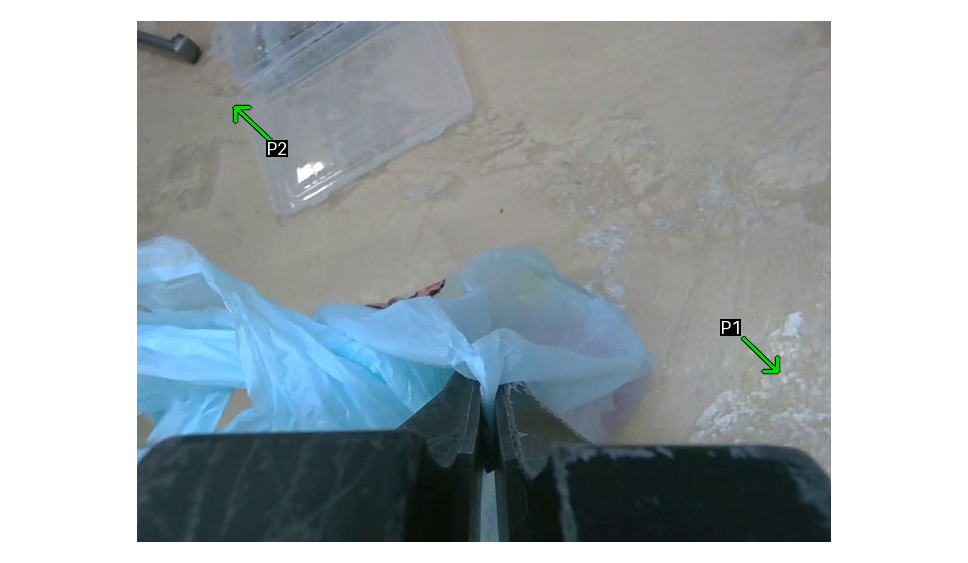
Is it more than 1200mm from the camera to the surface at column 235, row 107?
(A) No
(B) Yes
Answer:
A
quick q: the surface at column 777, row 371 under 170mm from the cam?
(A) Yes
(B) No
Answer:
B
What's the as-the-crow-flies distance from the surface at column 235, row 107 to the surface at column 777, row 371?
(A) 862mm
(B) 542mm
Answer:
B
